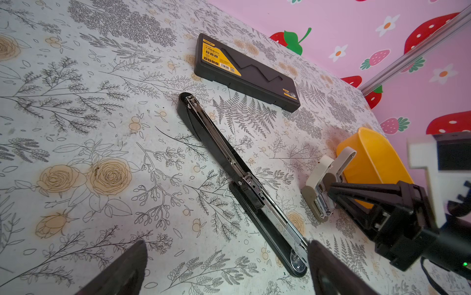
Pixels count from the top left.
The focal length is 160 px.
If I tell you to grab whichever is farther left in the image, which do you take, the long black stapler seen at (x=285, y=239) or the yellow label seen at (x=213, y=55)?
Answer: the yellow label
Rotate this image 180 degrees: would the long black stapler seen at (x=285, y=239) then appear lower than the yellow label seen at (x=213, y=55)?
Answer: no
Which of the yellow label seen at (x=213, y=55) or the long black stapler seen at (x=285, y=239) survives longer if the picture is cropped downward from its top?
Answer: the long black stapler
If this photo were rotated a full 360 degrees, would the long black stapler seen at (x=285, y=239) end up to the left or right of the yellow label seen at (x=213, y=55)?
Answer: right
